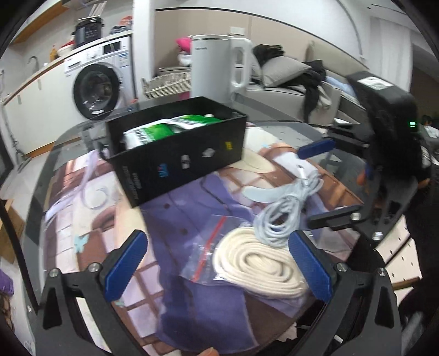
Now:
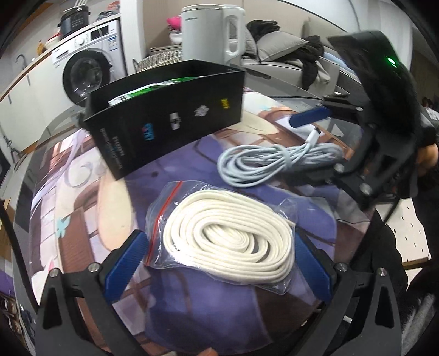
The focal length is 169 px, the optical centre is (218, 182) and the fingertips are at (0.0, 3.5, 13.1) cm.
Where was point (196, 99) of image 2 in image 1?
[204, 143]
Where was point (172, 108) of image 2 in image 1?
[184, 151]
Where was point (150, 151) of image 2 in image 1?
[163, 185]
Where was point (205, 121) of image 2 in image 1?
[211, 160]
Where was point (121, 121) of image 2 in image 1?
[140, 160]
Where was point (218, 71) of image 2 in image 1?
[224, 113]
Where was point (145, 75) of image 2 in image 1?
[158, 109]
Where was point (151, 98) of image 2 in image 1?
[167, 142]
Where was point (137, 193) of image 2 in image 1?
[152, 222]
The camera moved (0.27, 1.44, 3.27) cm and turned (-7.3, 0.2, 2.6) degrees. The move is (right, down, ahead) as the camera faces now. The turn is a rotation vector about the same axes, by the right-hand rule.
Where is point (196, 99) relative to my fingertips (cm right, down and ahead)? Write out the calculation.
Same point in image 1: (204, 143)
Lens distortion: too large to triangulate
Estimated depth ≈ 15.5 cm
Right of the camera ≈ -2.2 cm
Down from the camera ≈ -8.4 cm
From the fingertips = (right, down, depth) - fingertips = (-2.2, -8.4, 15.5) - (0.0, 3.5, 13.1) = (-2.2, -11.9, 2.4) cm
Between the fingers? no
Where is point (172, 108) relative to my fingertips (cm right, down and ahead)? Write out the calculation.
Same point in image 1: (184, 151)
Lens distortion: too large to triangulate
Estimated depth ≈ 14.6 cm
Right of the camera ≈ -4.4 cm
Down from the camera ≈ -7.0 cm
From the fingertips = (right, down, depth) - fingertips = (-4.4, -7.0, 14.6) - (0.0, 3.5, 13.1) = (-4.4, -10.5, 1.5) cm
Between the fingers? no
